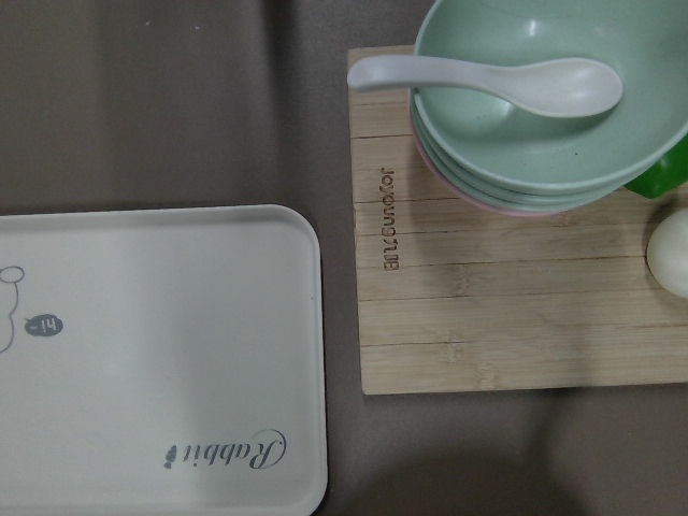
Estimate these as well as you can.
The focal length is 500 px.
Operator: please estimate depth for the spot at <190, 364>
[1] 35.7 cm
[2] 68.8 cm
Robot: [1] 35.7 cm
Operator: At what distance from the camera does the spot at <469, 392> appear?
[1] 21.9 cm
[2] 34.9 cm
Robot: [2] 34.9 cm
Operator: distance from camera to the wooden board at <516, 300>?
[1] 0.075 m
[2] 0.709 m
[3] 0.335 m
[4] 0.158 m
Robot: [3] 0.335 m
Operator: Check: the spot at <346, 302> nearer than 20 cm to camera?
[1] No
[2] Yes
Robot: [1] No
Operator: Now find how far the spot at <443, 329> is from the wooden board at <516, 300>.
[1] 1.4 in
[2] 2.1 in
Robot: [2] 2.1 in
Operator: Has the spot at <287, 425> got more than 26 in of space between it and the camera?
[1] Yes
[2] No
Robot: [2] No
